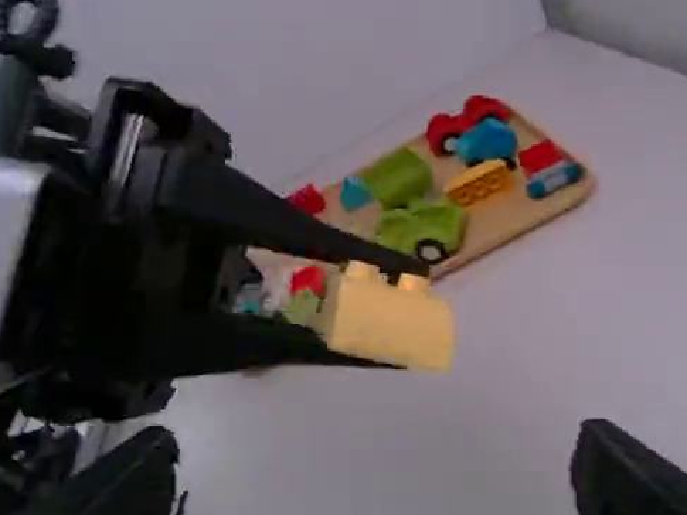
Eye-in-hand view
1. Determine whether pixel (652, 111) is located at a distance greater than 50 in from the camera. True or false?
False.
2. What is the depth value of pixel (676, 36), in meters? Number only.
0.551
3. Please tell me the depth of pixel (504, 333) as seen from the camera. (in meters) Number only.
0.406
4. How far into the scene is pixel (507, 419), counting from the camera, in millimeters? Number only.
352
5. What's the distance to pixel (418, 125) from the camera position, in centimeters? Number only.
75.7
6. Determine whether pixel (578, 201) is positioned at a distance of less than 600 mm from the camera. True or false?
True.
